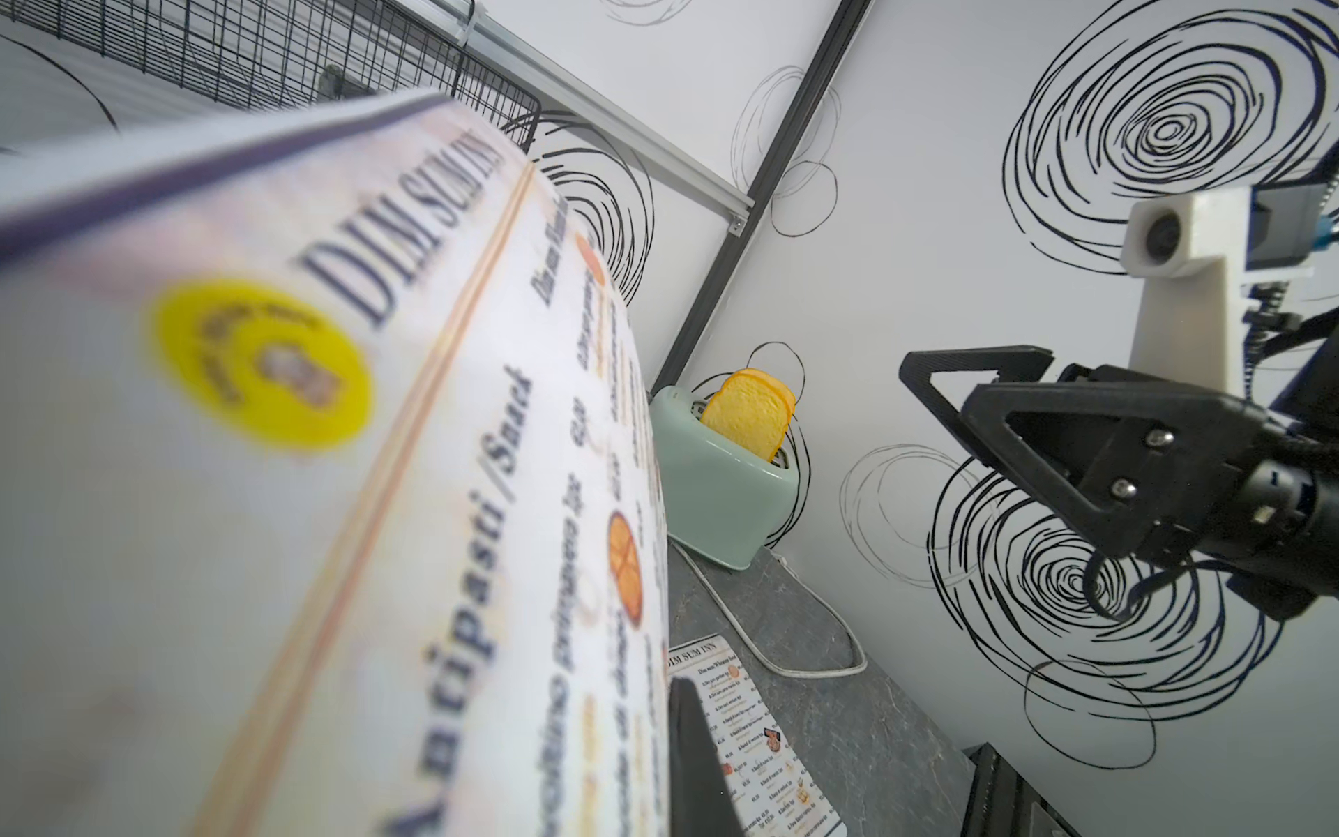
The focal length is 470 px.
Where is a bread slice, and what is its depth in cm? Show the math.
Location: (750, 411)
Edge pixels: (719, 389), (786, 429)
Apparent size = √((786 − 719)² + (429 − 389)²) = 78 px
Real size ≈ 10.0 cm
Distance = focal length × real size ÷ apparent size = 470 × 10.0 ÷ 78 = 60.3 cm
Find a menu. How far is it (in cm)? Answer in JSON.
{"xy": [778, 800], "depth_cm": 43.0}
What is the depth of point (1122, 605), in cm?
54.7
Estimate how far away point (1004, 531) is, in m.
0.621
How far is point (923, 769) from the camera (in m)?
0.547
